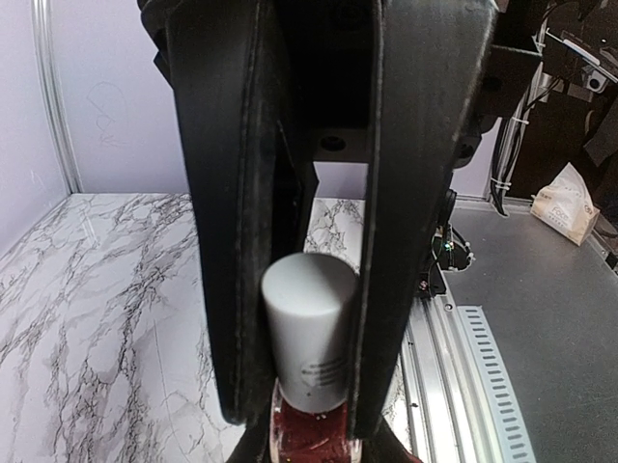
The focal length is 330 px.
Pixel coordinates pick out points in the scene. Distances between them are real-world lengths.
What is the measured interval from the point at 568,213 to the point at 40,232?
108.7 cm

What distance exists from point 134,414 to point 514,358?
42.8 cm

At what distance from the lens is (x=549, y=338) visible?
349 mm

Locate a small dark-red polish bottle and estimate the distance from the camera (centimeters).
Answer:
(309, 433), 6.1 centimeters

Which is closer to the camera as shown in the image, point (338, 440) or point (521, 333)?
point (338, 440)

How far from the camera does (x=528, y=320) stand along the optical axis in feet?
1.238

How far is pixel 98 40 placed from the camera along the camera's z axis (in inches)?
19.43

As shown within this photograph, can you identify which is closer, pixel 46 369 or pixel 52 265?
pixel 46 369

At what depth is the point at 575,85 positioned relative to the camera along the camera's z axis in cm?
49.1

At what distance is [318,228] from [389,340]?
493mm

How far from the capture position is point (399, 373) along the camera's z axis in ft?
1.042

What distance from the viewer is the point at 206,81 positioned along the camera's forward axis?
4.7 centimetres

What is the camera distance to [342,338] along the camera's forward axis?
4.9cm

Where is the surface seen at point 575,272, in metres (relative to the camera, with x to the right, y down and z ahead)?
(0.471, 0.063, 0.460)

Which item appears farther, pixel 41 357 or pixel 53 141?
pixel 53 141

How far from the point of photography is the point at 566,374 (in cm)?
29.9

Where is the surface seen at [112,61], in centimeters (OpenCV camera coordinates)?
(-42.2, -36.8, 52.2)

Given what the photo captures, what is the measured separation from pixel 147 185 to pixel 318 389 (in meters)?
0.755
